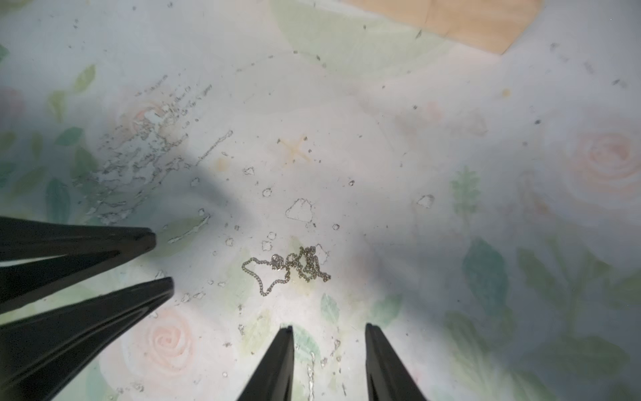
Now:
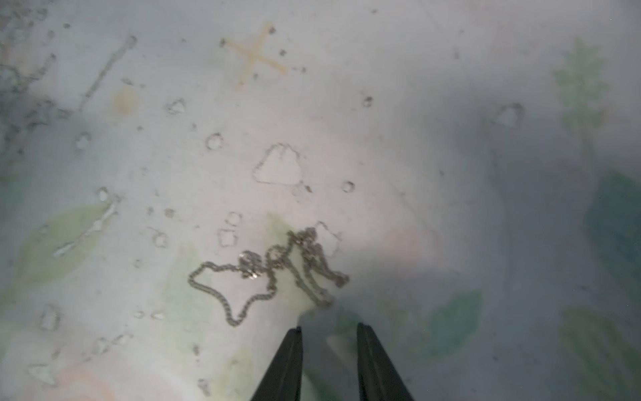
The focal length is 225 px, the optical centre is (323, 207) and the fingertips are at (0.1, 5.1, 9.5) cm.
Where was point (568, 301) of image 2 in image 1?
[449, 307]
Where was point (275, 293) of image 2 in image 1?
[288, 280]
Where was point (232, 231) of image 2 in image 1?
[269, 242]
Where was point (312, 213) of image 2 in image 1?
[315, 238]
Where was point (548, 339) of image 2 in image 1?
[437, 328]
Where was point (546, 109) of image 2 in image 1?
[445, 200]
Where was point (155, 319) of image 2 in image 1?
[219, 286]
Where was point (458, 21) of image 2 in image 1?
[403, 147]
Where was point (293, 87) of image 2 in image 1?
[313, 169]
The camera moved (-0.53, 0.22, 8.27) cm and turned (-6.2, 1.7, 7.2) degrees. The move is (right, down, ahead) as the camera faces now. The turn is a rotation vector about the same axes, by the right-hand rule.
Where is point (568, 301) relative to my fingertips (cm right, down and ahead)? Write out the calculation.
In image 1: (449, 307)
Lens distortion: small
Corrected for the turn = (449, 307) rotated by (6.2, -1.7, -7.2) degrees = (445, 263)
Parallax in x = 445 - 568 = -123 px
Pixels from centre = 445 - 323 = 122 px
Depth = (focal length · move right - pixels from centre · move ahead) / parallax = (225 · (-0.53) - 122 · 8.27) / (-123) = (-119.25 - 1008.94) / (-123) = -1128.19 / (-123) = 9.2 cm
Right of the camera ≈ 10.0 cm
Down from the camera ≈ 3.6 cm
From the fingertips = (right, down, depth) - fingertips = (10.0, 3.6, 9.2) - (0.1, 5.1, 9.5) = (9.9, -1.5, -0.3) cm
Would closing now pinch that exact spot? no
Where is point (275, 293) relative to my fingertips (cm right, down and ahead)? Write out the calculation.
In image 1: (288, 280)
Lens distortion: small, but non-square pixels can throw off triangulation
Estimated depth ≈ 9.9 cm
Right of the camera ≈ -2.1 cm
Down from the camera ≈ 3.5 cm
From the fingertips = (right, down, depth) - fingertips = (-2.1, 3.5, 9.9) - (0.1, 5.1, 9.5) = (-2.2, -1.6, 0.4) cm
Would closing now pinch that exact spot? maybe
